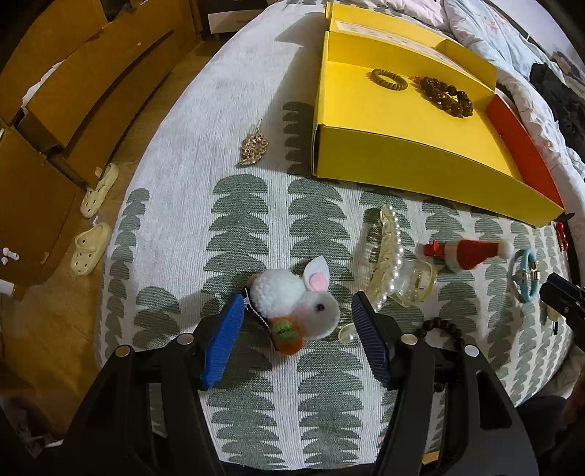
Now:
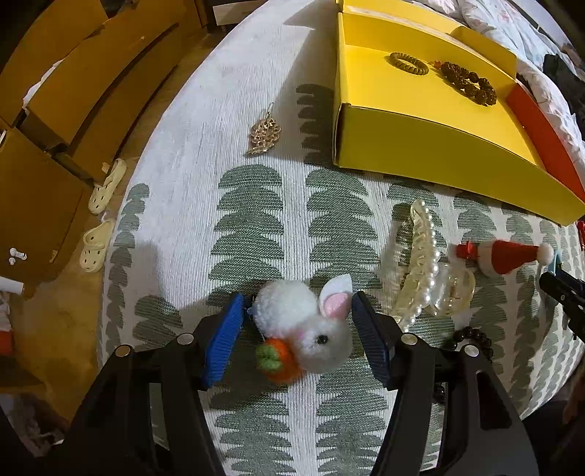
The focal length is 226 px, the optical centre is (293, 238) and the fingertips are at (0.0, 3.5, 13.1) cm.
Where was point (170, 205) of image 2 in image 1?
[170, 208]
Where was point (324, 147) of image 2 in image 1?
[305, 159]
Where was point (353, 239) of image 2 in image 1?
[328, 238]
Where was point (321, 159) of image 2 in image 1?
[302, 170]
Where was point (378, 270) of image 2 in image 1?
[351, 265]
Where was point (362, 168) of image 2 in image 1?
[338, 178]
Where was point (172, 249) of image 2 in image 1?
[171, 246]
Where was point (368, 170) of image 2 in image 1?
[343, 179]
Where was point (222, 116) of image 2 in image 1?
[216, 129]
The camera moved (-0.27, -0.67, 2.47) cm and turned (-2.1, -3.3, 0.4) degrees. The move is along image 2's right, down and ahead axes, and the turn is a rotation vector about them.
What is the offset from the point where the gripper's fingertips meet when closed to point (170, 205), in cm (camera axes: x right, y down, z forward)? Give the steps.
In image 1: (170, 208)
Lens distortion: too large to triangulate
Estimated depth: about 15.5 cm
Right of the camera: about -9.5 cm
Down from the camera: about -2.6 cm
Offset = (right, down, depth) - fingertips = (-9.5, -2.6, 15.5) - (0.0, 3.5, 13.1) = (-9.5, -6.1, 2.4) cm
Between the fingers? no
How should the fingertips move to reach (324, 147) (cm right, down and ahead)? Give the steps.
In image 1: (305, 159)
Lens distortion: small
Corrected for the turn = (305, 159) rotated by (2.1, 3.3, -0.4) degrees = (318, 149)
Parallax in x = 318 - 324 = -6 px, too small to triangulate
Estimated depth: about 15.7 cm
Right of the camera: about 2.3 cm
Down from the camera: about -6.8 cm
Offset = (right, down, depth) - fingertips = (2.3, -6.8, 15.7) - (0.0, 3.5, 13.1) = (2.3, -10.3, 2.6) cm
Between the fingers? no
